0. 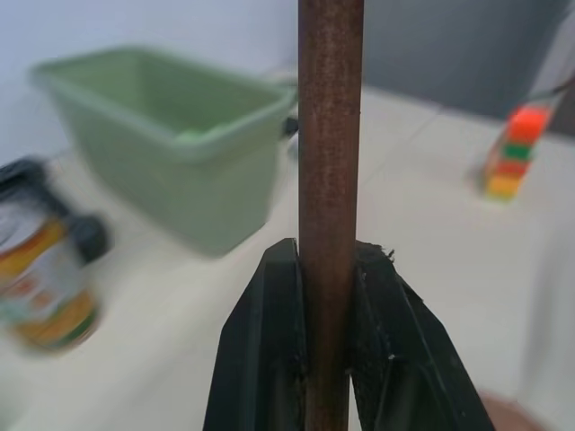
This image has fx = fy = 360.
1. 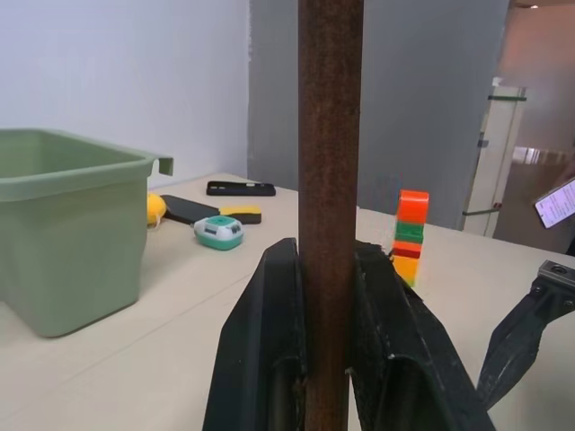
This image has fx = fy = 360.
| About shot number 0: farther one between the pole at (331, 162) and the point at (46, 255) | the point at (46, 255) |
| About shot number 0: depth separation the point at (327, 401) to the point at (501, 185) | 34.7 cm |
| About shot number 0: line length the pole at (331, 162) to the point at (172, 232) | 32.4 cm |
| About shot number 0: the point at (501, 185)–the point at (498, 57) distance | 58.0 cm |
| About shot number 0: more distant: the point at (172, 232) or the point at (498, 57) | the point at (498, 57) |
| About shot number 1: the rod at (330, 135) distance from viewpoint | 6.8 cm |
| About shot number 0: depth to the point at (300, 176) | 7.5 cm |
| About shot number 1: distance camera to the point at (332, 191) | 7.1 cm |
